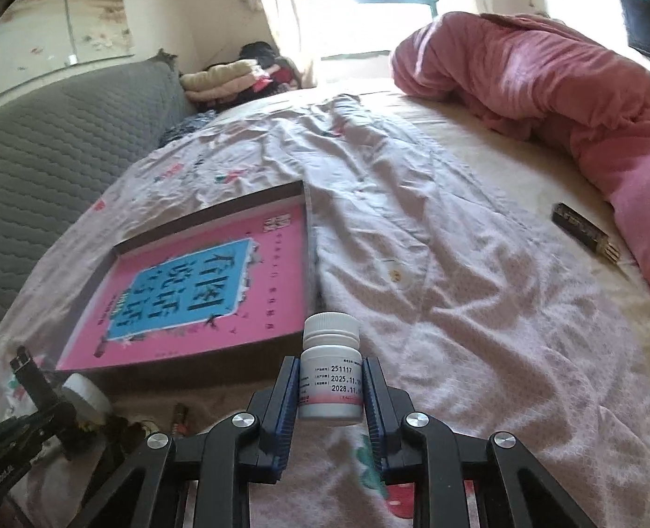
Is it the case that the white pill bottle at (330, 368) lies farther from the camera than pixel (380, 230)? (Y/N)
N.
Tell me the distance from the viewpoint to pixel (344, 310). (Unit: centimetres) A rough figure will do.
Approximately 18 centimetres.
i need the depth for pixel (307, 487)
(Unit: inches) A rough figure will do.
Approximately 5 inches.
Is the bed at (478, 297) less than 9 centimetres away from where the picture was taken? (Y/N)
N.
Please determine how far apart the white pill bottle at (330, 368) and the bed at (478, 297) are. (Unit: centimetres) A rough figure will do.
Approximately 14 centimetres.
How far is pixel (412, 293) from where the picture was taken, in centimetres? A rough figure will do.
Approximately 21 centimetres.
